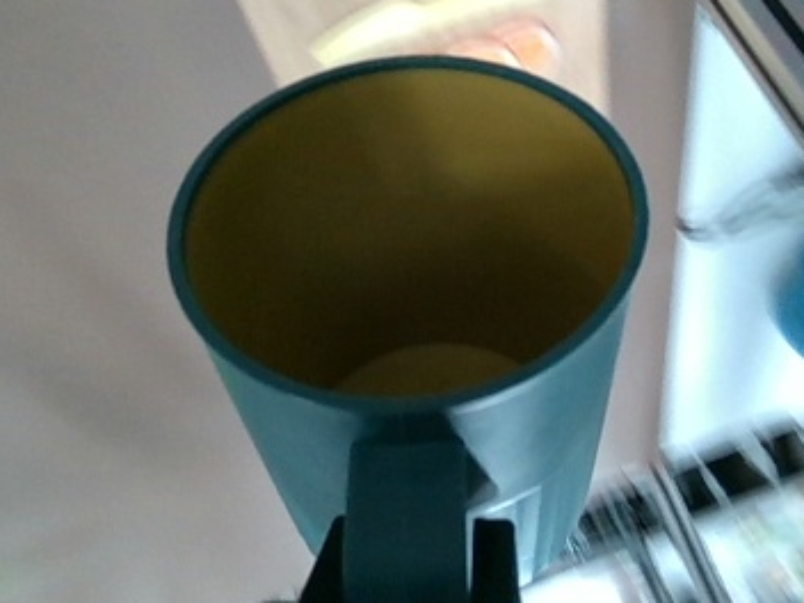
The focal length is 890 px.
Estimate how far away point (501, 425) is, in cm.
13.6
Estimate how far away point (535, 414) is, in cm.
13.9
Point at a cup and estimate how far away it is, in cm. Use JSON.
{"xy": [409, 236], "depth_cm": 20.7}
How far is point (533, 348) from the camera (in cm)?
22.7
